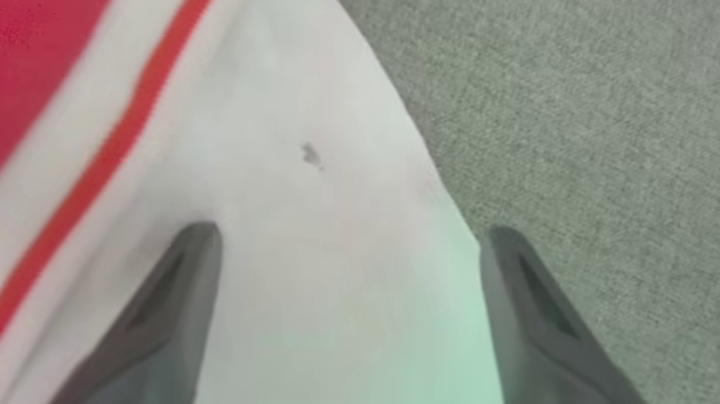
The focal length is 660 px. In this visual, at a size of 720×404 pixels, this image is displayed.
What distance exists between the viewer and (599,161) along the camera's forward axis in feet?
0.529

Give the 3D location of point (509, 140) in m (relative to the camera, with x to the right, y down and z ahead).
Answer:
(0.034, -0.014, 0.153)

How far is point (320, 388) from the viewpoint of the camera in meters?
0.119

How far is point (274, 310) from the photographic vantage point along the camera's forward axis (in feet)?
0.380

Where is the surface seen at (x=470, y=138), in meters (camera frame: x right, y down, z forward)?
(0.025, -0.014, 0.149)

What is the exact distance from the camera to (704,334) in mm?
167

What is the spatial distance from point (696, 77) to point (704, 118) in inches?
0.43

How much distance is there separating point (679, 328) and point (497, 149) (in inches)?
2.53

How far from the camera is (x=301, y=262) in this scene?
4.61 inches

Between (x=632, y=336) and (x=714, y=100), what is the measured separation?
0.217 feet

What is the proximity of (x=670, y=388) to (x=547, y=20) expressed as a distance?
0.304ft

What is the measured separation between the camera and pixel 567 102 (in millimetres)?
158

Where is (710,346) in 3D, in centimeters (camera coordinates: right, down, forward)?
(8.6, 3.5, 16.7)

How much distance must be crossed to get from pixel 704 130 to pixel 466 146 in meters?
0.069

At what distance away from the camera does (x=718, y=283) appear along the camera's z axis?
0.169 metres

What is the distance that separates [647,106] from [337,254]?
0.097 meters

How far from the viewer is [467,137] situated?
14.9cm

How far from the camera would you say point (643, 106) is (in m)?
0.166
